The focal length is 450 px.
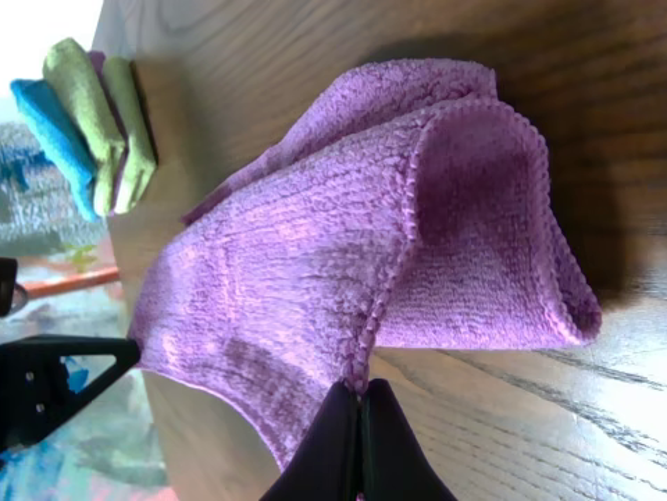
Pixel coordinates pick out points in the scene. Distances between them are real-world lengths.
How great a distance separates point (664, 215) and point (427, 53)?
0.087 m

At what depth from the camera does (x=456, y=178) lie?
0.391 feet

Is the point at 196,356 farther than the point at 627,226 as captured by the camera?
Yes

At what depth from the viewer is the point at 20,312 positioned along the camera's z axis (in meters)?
1.041

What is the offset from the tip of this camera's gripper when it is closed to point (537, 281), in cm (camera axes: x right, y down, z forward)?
(4.4, -2.7, 1.1)

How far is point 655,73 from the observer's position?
9.5 centimetres

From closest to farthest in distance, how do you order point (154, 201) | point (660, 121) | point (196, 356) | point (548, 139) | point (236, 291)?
point (660, 121)
point (548, 139)
point (236, 291)
point (196, 356)
point (154, 201)

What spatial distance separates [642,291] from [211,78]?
28.3 cm

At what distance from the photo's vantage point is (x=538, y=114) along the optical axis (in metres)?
0.120

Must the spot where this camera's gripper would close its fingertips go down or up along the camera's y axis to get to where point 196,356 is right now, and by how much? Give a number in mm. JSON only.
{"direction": "down", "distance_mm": 23}

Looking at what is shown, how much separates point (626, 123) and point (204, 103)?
0.285m

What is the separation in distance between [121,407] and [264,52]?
45.71 inches

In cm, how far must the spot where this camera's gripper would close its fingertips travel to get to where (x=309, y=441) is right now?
3.0

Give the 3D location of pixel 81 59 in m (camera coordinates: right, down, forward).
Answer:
(-0.253, -0.192, 0.460)

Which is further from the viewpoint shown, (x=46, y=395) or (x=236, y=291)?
(x=46, y=395)

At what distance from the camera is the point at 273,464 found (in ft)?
1.198

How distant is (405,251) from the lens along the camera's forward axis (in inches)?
4.44

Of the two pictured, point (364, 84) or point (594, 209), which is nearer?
point (594, 209)

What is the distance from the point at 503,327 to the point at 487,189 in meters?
0.036

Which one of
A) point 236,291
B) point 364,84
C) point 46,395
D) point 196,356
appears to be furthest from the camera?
point 46,395

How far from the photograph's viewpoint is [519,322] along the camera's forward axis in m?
0.111

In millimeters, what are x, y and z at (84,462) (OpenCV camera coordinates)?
(-604, 515, 1117)

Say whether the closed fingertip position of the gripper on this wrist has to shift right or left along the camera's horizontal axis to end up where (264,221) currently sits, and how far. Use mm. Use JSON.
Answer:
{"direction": "left", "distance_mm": 30}

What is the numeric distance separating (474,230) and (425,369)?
0.268ft

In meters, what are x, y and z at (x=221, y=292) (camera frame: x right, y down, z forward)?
(-0.055, 0.021, 0.226)

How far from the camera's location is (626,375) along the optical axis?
11.4 cm

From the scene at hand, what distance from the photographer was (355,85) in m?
0.160
